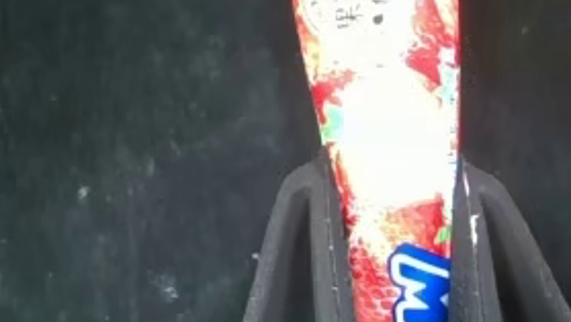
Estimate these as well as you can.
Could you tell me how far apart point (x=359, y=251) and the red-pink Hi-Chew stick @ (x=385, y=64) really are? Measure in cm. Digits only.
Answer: 3.0
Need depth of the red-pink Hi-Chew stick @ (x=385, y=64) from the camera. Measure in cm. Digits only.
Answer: 10.5
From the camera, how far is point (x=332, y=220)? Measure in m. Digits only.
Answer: 0.103
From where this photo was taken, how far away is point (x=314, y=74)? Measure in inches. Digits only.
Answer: 4.3
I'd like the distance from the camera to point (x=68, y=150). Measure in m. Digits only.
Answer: 0.120
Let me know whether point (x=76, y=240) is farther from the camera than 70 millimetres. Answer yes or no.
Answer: yes
